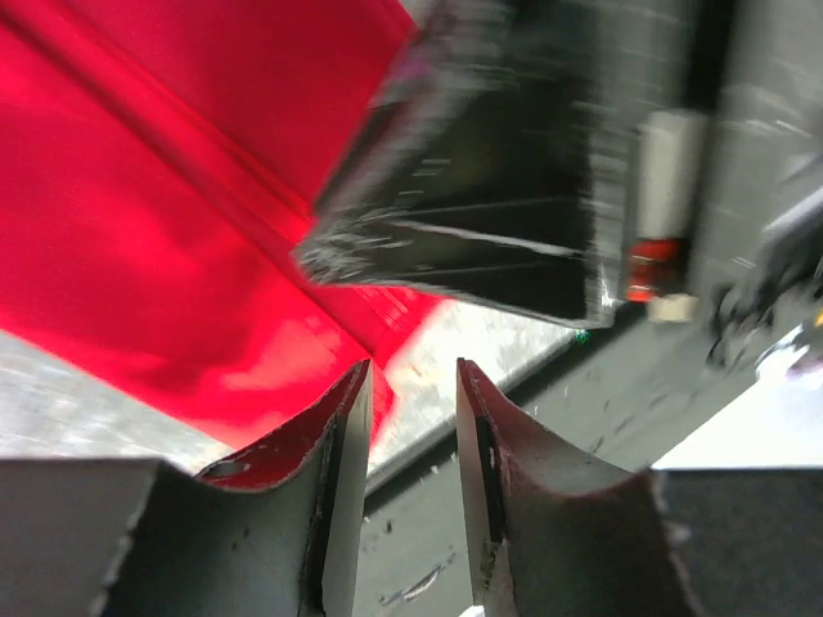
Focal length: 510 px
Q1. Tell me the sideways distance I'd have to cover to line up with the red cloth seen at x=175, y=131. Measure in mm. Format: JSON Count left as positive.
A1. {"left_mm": 73}

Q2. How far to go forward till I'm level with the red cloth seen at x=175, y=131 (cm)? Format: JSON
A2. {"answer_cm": 5.9}

